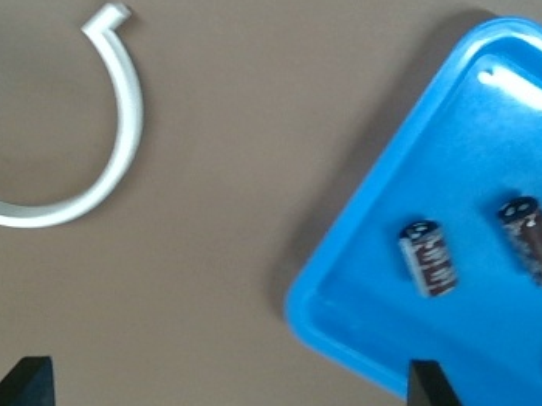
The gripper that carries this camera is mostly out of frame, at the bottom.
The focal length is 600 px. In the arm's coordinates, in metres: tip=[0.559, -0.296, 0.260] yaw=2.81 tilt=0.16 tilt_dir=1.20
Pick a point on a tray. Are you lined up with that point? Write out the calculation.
Tray: at (356, 307)
Going straight down, the gripper lands at: (255, 161)
Offset right in the image ≈ 0.074 m
Offset up in the image ≈ -0.114 m
Image right, in the arm's axes = (cos(yaw), sin(yaw)) = (cos(2.81), sin(2.81)) = (-0.946, 0.326)
Image up, in the arm's axes = (-sin(yaw), cos(yaw)) = (-0.326, -0.946)
Move = offset right × image right + offset up × image up = 0.074 × (-0.946, 0.326) + (-0.114) × (-0.326, -0.946) = (-0.033, 0.132) m
New position = tip + move = (0.559, -0.296) + (-0.033, 0.132) = (0.526, -0.164) m
Distance to move = √((-0.033)² + 0.132²) = 0.136 m
Lined up (within 0.02 m)? 0.136 ≥ 0.02, so no
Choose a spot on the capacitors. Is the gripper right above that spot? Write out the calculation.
Capacitors: at (426, 256)
Going straight down, the gripper lands at: (255, 161)
Offset right in the image ≈ 0.116 m
Offset up in the image ≈ -0.061 m
Image right, in the arm's axes = (cos(yaw), sin(yaw)) = (cos(2.81), sin(2.81)) = (-0.946, 0.326)
Image up, in the arm's axes = (-sin(yaw), cos(yaw)) = (-0.326, -0.946)
Move = offset right × image right + offset up × image up = 0.116 × (-0.946, 0.326) + (-0.061) × (-0.326, -0.946) = (-0.090, 0.096) m
New position = tip + move = (0.559, -0.296) + (-0.090, 0.096) = (0.469, -0.200) m
Distance to move = √((-0.090)² + 0.096²) = 0.132 m
Lined up (within 0.02 m)? 0.132 ≥ 0.02, so no
